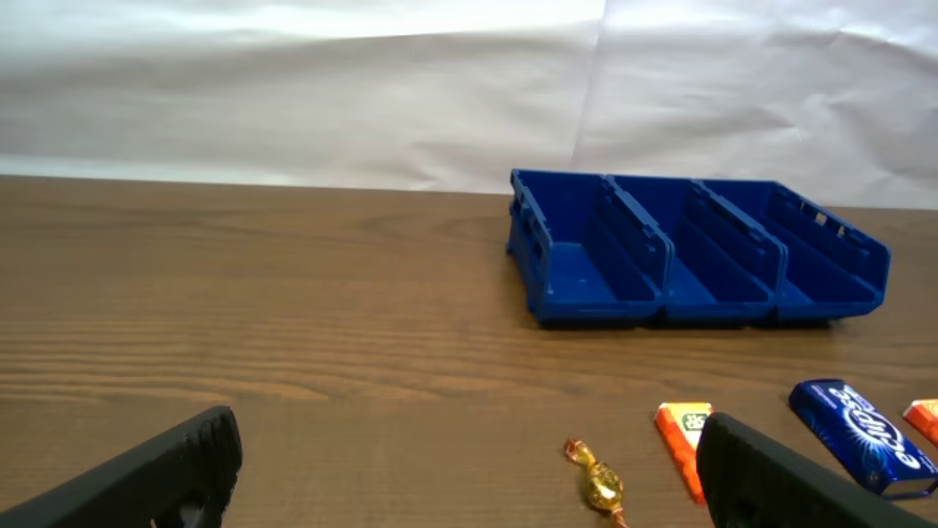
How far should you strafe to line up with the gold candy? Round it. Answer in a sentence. Relative to the jaws, the side-to-side position of the gold candy is 7 centimetres right.
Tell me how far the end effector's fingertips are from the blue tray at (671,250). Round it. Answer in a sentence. The blue tray at (671,250) sits 32 centimetres from the gripper's fingertips.
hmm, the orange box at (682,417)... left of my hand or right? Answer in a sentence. Aligning the TCP with the orange box at (682,417) requires a shift to the right.
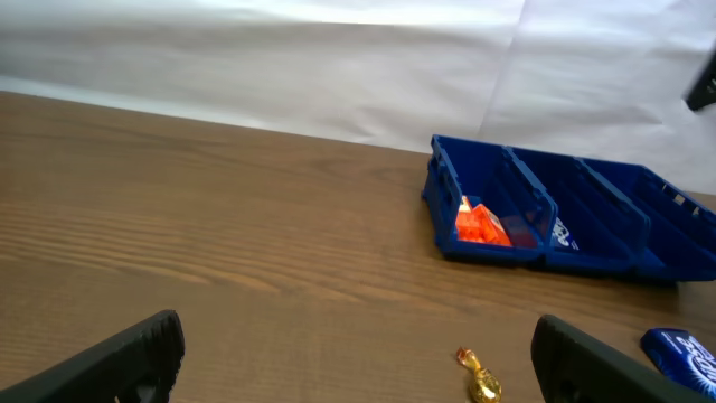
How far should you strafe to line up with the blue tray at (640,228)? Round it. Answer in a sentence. Relative to the jaws, the side-to-side position of the blue tray at (640,228) is 28 centimetres right.
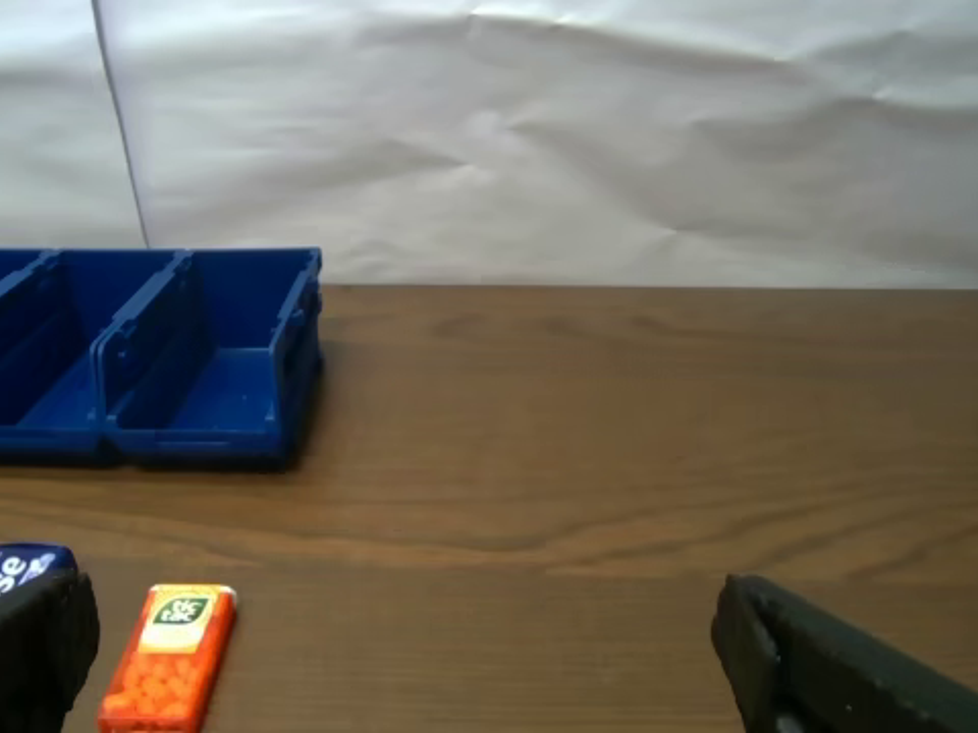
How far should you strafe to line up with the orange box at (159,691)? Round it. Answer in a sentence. Relative to the jaws, the side-to-side position of the orange box at (159,691) is 10 centimetres left.
